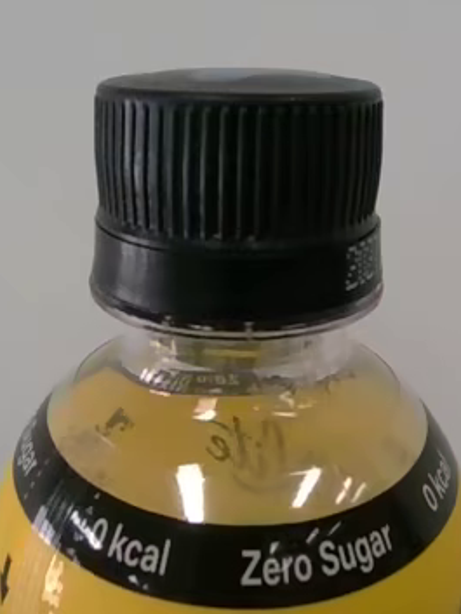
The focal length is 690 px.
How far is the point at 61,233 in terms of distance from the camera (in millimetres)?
241

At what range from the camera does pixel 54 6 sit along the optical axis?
229mm

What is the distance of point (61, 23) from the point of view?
0.230 meters

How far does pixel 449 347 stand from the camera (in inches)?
9.29

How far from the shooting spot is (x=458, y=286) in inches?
9.14

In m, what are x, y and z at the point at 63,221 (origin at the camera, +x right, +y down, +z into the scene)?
(-0.059, -0.030, 0.240)

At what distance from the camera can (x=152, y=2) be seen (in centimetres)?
22.7

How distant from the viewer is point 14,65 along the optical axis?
23.4 cm

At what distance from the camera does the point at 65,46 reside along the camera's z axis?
23.1cm

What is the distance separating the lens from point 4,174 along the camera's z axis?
23.9 centimetres
